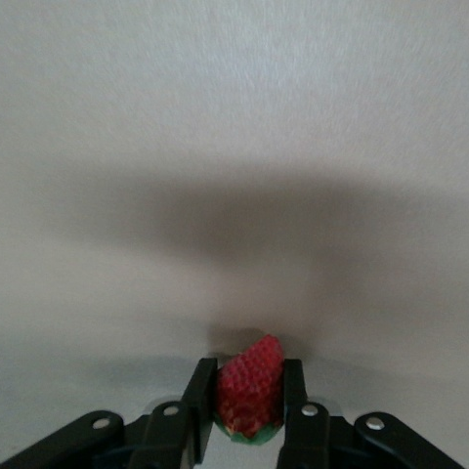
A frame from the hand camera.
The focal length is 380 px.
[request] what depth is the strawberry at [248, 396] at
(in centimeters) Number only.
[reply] 13.3
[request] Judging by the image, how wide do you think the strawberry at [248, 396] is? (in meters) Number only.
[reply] 0.024
